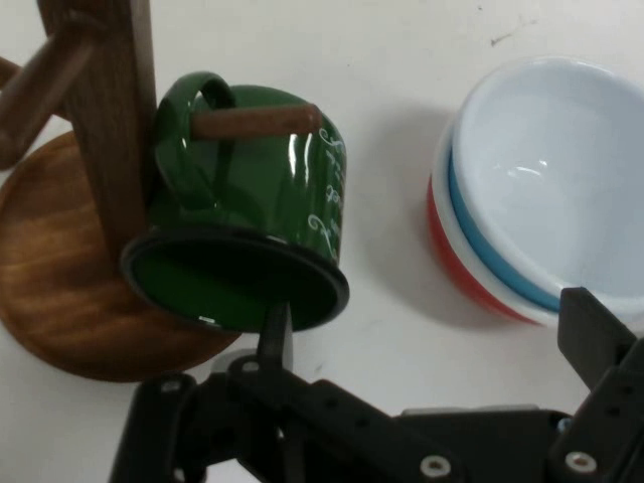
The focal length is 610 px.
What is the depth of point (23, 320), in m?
0.295
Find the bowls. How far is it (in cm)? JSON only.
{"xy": [504, 263], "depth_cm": 29.0}
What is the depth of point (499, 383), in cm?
35.7
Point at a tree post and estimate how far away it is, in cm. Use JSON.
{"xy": [107, 111], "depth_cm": 18.6}
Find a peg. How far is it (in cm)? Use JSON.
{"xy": [256, 122], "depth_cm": 19.5}
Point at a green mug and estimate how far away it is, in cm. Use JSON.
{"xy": [283, 187], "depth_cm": 22.1}
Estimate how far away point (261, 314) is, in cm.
27.4
